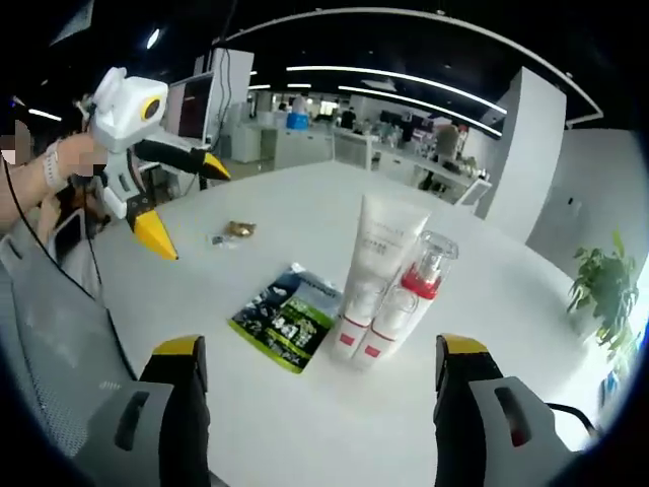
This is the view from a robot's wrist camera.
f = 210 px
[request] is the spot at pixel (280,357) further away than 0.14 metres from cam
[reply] Yes
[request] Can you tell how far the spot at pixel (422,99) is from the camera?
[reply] Approximately 3.520 metres.
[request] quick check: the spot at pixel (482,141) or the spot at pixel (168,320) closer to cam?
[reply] The spot at pixel (168,320), I think.
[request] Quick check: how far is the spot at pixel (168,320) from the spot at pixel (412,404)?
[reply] Around 0.333 metres, point to point.
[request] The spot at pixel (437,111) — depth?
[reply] Estimated at 3.483 metres.
